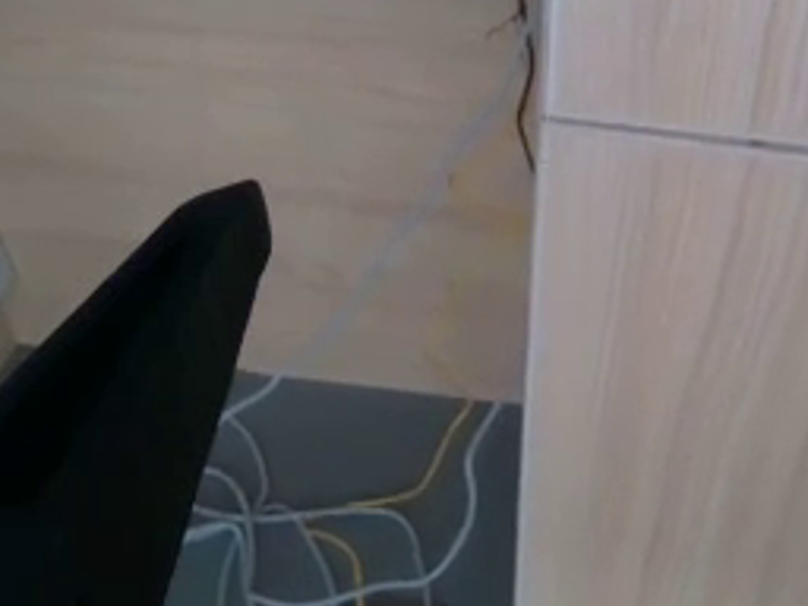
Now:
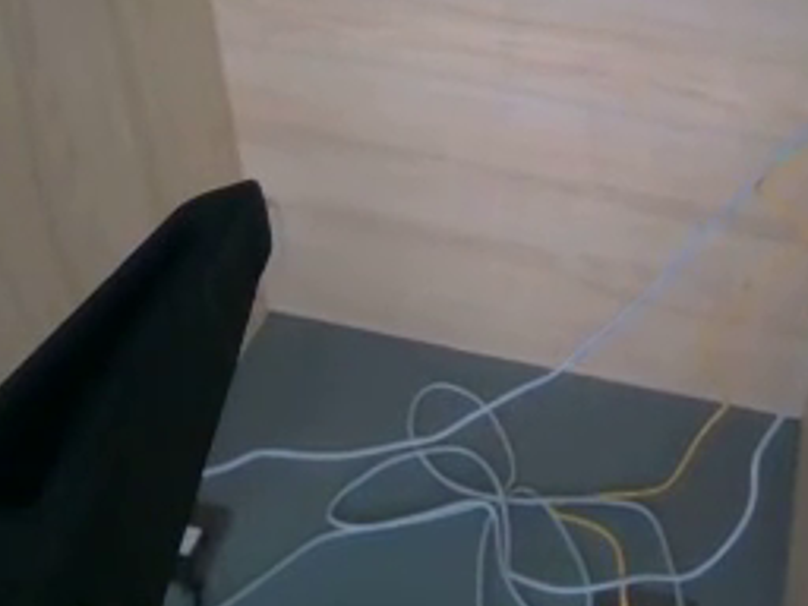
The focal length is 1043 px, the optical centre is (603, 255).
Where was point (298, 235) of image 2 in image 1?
[24, 262]
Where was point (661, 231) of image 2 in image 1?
[385, 235]
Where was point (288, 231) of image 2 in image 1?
[21, 259]
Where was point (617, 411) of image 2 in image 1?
[374, 420]
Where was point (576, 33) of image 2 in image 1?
[255, 38]
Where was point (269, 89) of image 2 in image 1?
out of view
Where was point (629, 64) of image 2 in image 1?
[315, 67]
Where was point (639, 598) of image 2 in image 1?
out of view
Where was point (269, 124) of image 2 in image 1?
out of view
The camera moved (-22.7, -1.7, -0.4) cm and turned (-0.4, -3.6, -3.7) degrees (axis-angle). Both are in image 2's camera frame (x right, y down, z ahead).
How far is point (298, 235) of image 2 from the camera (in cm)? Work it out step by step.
Match in image 1: (24, 262)
Lens distortion: small
Without the rotation = (24, 262) rotated by (0.4, 3.6, 3.7) degrees = (108, 220)
Disparity in x = 108 − 298 = -190 px
Pixels from centre = 108 − 603 = -495 px
Depth = (focal length × move right − pixels from centre × move ahead) ÷ disparity = (1043 × (-22.7) − (-495) × (-0.4)) ÷ (-190) = (-23676.1 − 198) ÷ (-190) = -23874.1 ÷ (-190) = 125.7 cm
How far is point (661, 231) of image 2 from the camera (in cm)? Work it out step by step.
Match in image 1: (385, 235)
Lens distortion: small
Without the rotation = (385, 235) rotated by (0.4, 3.6, 3.7) degrees = (454, 216)
Disparity in x = 454 − 661 = -207 px
Pixels from centre = 454 − 603 = -149 px
Depth = (focal length × move right − pixels from centre × move ahead) ÷ disparity = (1043 × (-22.7) − (-149) × (-0.4)) ÷ (-207) = (-23676.1 − 59.6) ÷ (-207) = -23735.7 ÷ (-207) = 114.7 cm
